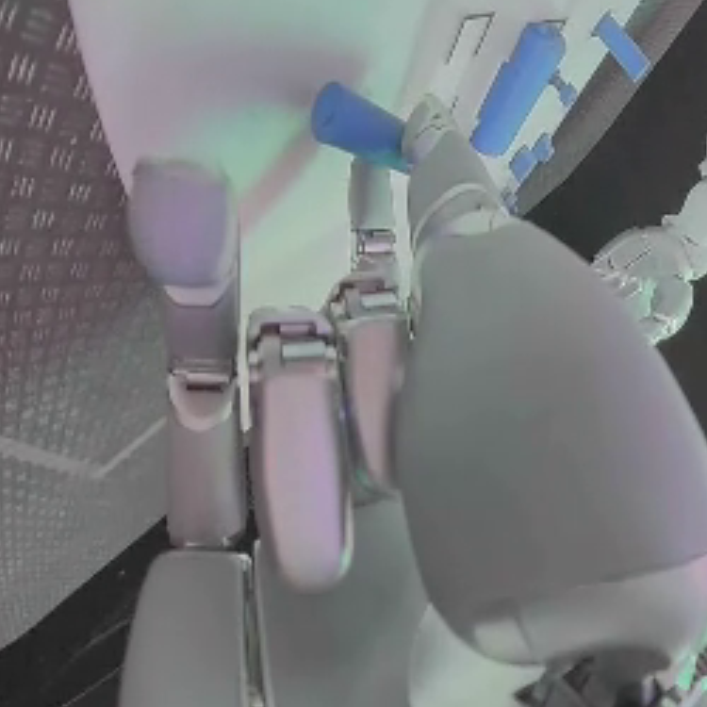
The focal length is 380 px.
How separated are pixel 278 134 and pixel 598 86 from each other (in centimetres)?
39.4

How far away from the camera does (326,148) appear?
0.139m

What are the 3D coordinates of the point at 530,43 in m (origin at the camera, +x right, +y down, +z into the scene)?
(0.067, -0.098, 0.118)

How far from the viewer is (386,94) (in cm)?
13.3

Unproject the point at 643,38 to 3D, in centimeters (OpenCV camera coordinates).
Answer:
(31.7, -28.0, 27.5)

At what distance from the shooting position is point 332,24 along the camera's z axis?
0.094 m

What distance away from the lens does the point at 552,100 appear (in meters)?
0.237

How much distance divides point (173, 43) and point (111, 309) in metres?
0.091

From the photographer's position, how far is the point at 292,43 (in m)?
0.093

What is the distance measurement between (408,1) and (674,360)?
1108mm

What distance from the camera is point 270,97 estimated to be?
104 mm

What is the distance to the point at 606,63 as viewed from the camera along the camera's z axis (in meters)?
0.271

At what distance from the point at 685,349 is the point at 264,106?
3.710 feet

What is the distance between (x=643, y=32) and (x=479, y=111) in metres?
0.320

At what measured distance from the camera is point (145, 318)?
0.506 ft

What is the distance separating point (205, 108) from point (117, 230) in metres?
0.045

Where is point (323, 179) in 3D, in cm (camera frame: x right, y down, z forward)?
(-1.4, -5.8, 15.4)

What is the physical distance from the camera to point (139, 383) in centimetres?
18.8
